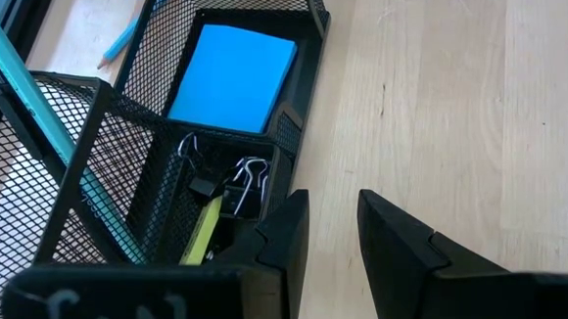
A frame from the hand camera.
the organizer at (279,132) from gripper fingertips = 72 millimeters
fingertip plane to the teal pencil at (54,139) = 39 millimeters
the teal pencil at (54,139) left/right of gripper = Left
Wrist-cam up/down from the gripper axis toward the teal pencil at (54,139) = Up
